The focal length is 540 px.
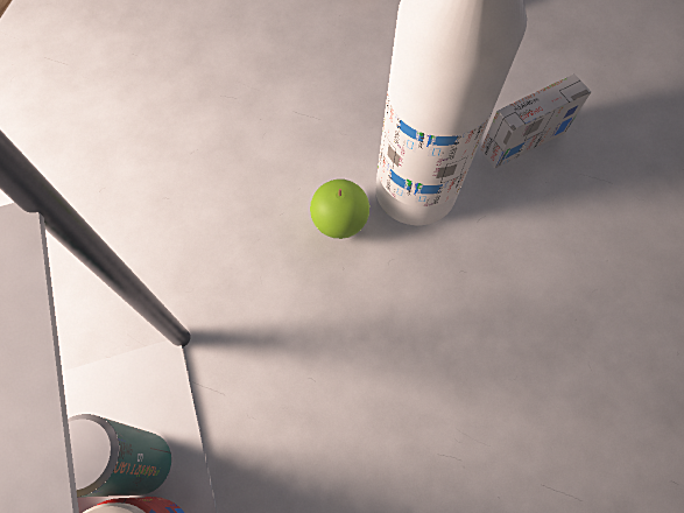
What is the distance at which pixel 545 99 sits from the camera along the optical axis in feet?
1.82

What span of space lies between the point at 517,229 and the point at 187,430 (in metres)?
0.39

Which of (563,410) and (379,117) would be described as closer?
(563,410)

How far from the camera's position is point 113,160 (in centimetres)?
60.4

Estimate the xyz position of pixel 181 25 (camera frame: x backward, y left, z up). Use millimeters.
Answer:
(-686, 206, 296)

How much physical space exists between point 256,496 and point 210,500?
0.04m

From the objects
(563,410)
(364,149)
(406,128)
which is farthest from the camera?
(364,149)

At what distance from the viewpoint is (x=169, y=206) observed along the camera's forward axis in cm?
58.1

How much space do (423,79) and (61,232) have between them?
0.26m

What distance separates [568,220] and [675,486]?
263 millimetres

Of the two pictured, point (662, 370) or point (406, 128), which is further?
point (662, 370)

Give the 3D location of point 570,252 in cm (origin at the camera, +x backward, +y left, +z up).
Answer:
(-56.3, -23.4, 0.4)

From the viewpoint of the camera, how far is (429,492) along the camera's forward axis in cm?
47.0

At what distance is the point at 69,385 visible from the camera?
0.50 metres

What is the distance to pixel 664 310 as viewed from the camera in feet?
1.77

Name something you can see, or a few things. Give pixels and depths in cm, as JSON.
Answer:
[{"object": "can", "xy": [115, 457], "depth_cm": 35.0}, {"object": "box", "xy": [534, 120], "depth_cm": 54.6}]

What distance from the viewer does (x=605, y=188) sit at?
1.950 feet

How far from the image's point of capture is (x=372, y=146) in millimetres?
614
